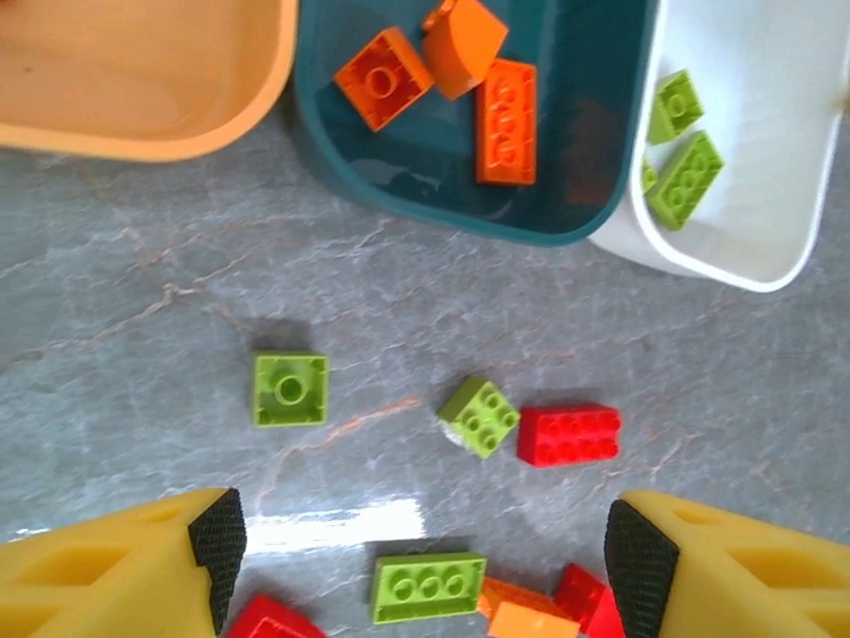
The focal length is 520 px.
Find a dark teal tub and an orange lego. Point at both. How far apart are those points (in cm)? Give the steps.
Dark teal tub: pixel (412, 169), depth ≈ 27.2 cm
Orange lego: pixel (385, 79), depth ≈ 24.2 cm
Offset across the image ≈ 3.6 cm
Depth offset = 27.2 - 24.2 = 3.0 cm
Straight-line distance = √(offset across the image² + depth offset²) = √(3.6² + 3.0²) = 4.7 cm
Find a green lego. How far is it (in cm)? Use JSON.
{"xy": [429, 585], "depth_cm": 28.9}
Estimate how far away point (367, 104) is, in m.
0.246
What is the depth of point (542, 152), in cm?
29.6
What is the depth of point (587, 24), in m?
0.286
